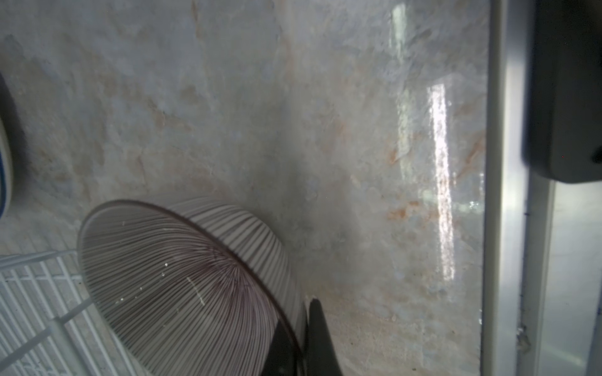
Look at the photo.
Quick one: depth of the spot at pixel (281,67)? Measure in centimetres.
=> It's roughly 10.6 cm from the lens.
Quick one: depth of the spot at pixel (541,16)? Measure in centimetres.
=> It's roughly 7.6 cm from the lens.
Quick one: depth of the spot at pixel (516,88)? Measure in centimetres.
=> It's roughly 8.4 cm from the lens.
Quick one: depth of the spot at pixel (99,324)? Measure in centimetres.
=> It's roughly 22.9 cm from the lens.
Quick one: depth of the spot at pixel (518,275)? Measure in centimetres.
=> It's roughly 10.4 cm from the lens.
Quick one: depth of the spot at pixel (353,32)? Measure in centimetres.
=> It's roughly 9.4 cm from the lens.
